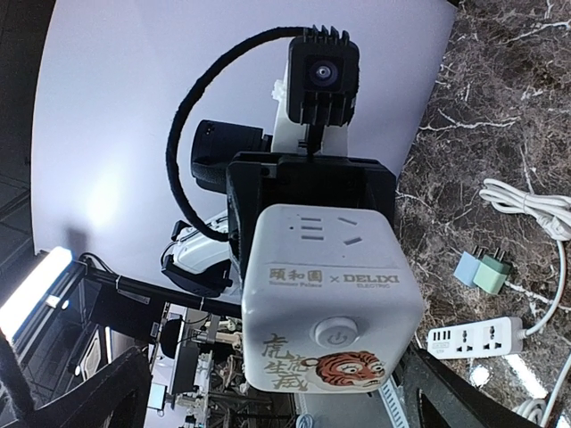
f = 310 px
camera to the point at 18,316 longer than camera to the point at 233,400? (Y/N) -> N
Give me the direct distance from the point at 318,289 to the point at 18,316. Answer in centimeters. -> About 70.1 centimeters apart.
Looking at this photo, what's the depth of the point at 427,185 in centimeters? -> I'd estimate 56.9 centimeters.
